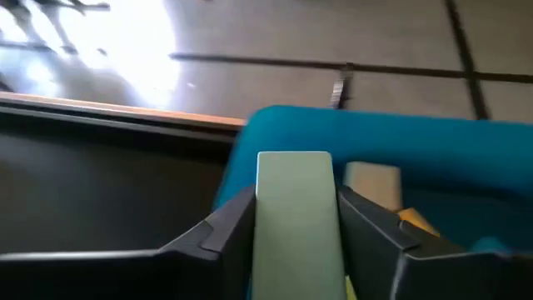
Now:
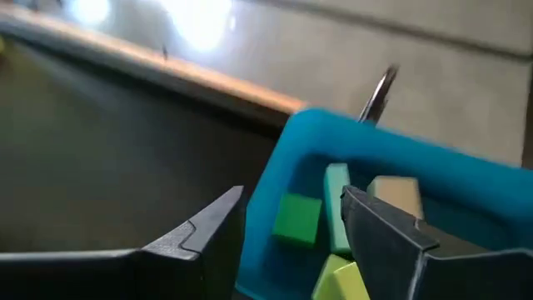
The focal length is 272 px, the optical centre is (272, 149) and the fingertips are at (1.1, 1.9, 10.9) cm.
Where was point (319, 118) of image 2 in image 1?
[282, 114]
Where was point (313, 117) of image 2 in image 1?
[275, 114]
